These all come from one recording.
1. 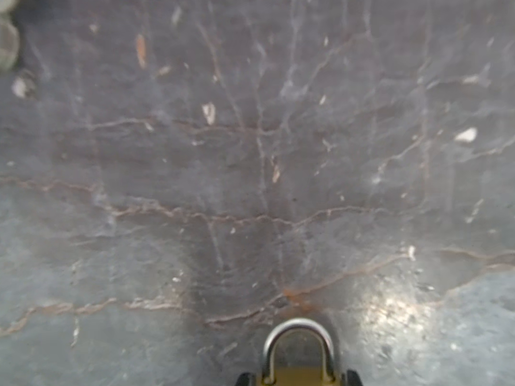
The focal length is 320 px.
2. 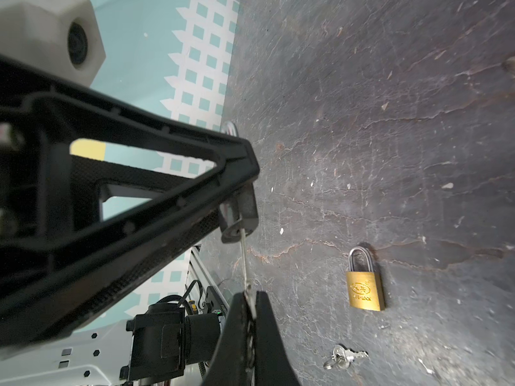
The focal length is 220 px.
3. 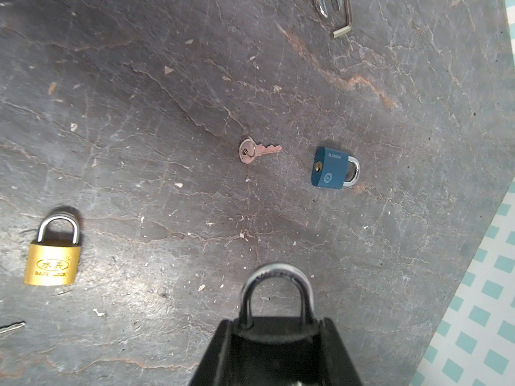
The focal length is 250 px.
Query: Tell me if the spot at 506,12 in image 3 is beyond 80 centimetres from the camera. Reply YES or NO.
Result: NO.
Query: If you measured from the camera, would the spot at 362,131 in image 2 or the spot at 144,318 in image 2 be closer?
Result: The spot at 362,131 in image 2.
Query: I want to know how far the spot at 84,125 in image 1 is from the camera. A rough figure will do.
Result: 9 centimetres.
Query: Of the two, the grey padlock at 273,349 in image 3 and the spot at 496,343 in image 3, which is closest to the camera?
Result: The grey padlock at 273,349 in image 3.
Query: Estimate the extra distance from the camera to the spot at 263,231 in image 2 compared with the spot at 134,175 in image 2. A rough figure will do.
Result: 22 centimetres.
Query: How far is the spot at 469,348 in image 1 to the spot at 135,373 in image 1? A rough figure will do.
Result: 11 centimetres.
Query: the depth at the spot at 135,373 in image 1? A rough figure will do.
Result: 10 centimetres.
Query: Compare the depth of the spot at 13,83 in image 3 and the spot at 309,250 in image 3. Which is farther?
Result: The spot at 309,250 in image 3.
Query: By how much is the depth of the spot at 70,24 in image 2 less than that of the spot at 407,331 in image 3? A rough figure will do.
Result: 34 centimetres.
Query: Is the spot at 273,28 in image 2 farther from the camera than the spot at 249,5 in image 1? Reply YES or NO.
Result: YES.
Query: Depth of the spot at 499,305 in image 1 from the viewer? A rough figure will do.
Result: 9 centimetres.
